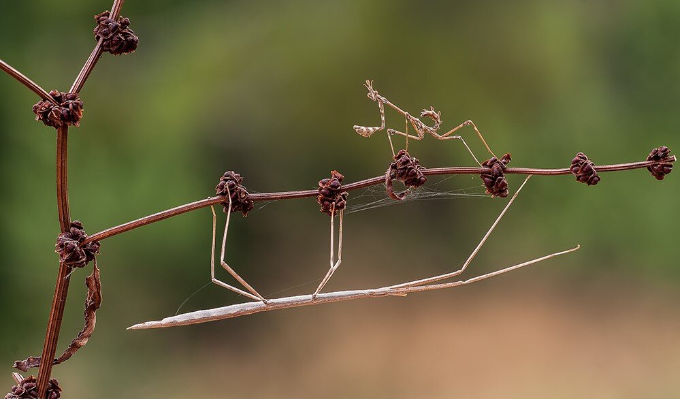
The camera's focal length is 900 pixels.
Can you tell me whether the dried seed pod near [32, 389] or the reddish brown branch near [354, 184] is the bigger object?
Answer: Probably the reddish brown branch.
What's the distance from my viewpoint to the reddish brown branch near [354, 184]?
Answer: Approximately 16.4 centimetres.
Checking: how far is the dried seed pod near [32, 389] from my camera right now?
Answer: It's about 16.0 centimetres away.
